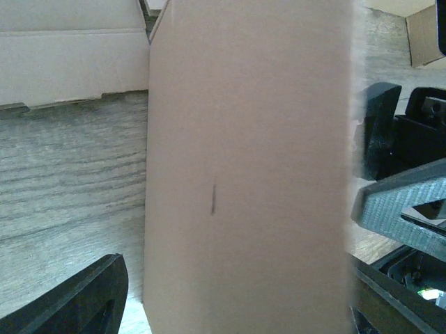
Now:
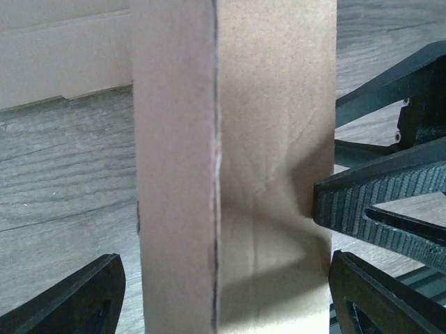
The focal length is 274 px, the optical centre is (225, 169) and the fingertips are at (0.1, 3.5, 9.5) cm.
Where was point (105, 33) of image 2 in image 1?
[74, 48]
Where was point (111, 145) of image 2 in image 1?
[69, 160]
